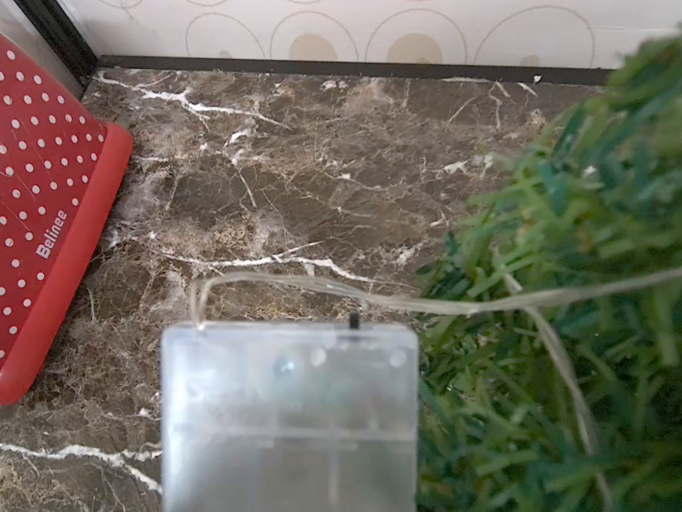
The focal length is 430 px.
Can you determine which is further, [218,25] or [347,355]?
[218,25]

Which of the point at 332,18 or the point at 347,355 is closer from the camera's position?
the point at 347,355

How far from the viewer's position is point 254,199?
1.353 feet

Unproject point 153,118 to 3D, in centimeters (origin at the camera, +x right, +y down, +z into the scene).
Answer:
(-21.5, -14.5, 47.5)

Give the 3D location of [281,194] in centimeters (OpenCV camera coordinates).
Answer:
(-5.9, -5.4, 41.2)

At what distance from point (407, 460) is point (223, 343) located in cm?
3.9

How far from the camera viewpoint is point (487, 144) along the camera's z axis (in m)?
0.409

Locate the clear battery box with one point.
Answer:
(287, 474)

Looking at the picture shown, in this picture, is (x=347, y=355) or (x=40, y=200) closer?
(x=347, y=355)

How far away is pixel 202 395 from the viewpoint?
0.075m

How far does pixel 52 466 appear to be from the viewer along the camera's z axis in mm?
322

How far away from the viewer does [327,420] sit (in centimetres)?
7.6

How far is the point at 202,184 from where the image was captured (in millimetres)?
428

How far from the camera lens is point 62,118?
365 millimetres

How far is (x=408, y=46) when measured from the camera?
0.476 metres

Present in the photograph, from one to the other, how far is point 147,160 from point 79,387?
0.231 metres

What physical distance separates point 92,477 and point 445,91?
454mm

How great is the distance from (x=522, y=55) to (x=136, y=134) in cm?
41.1

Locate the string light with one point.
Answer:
[338, 287]
